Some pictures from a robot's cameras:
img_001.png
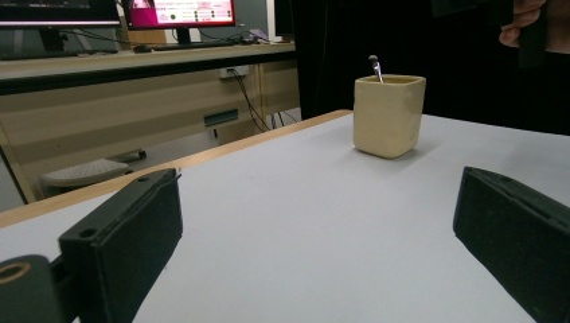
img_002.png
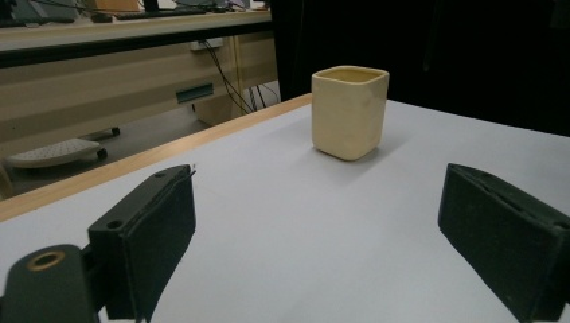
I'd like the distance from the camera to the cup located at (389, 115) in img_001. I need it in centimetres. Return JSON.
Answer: {"result_cm": 40.0}
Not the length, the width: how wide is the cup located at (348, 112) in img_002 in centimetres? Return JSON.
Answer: {"result_cm": 9.9}
